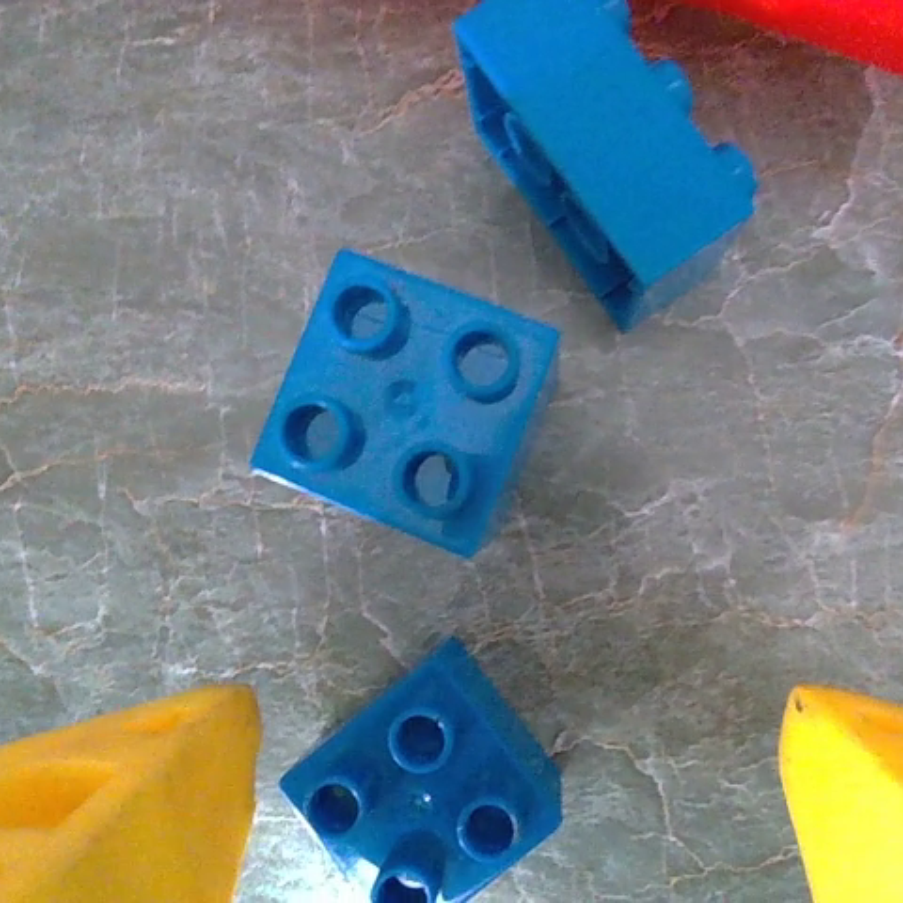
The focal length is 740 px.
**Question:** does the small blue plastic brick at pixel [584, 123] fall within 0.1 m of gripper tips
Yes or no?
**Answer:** Yes.

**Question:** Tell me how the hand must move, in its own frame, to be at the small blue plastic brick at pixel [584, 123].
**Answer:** 0.009 m right; 0.068 m up; 0.044 m forward.

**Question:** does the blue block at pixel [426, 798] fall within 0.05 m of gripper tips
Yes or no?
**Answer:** Yes.

